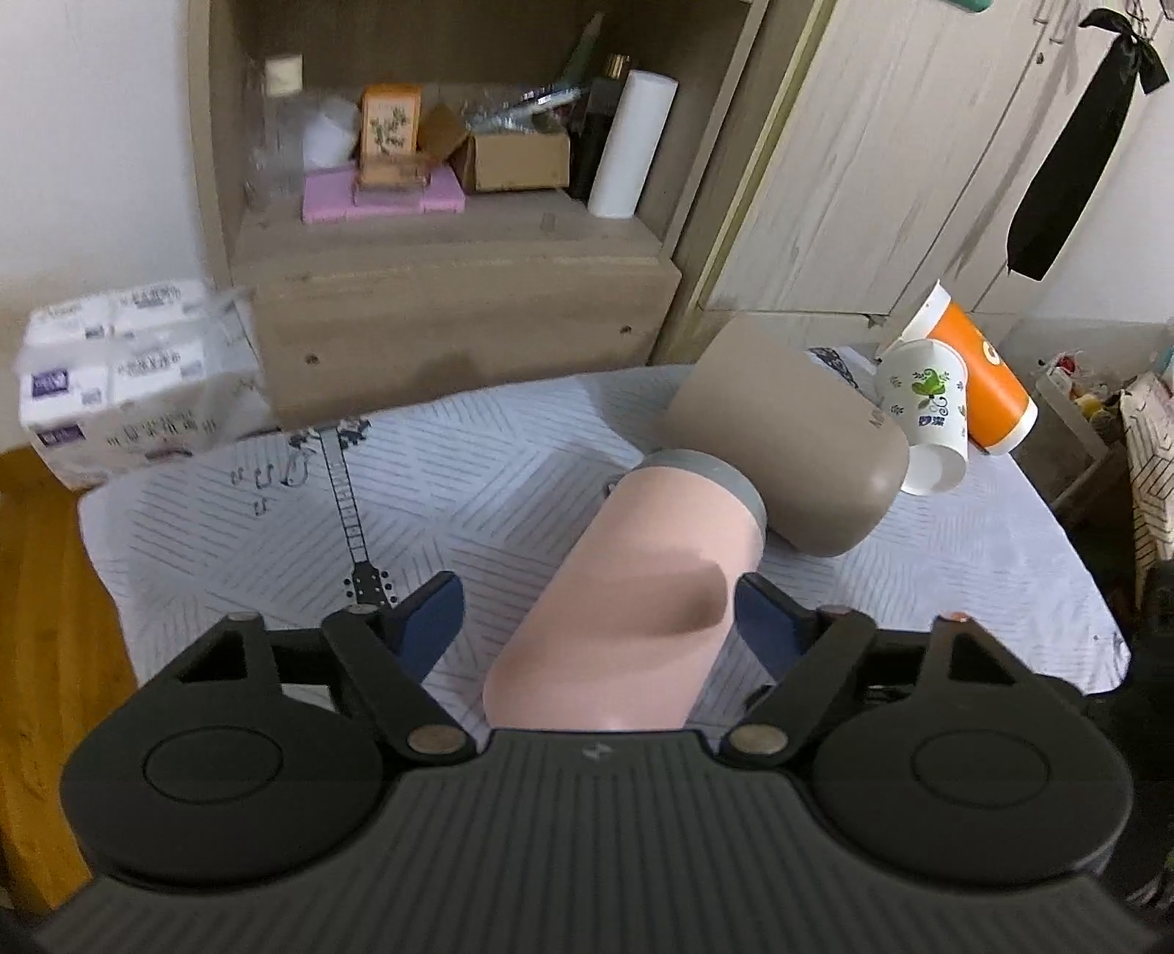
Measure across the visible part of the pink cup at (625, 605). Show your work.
Physical size ≈ 5.4 cm
Endpoints: (562, 563), (713, 665)
Size in pixels = √((713 - 562)² + (665 - 563)²) = 182 px
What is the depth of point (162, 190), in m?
0.511
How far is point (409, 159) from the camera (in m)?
0.504
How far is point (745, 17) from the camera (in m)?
0.376
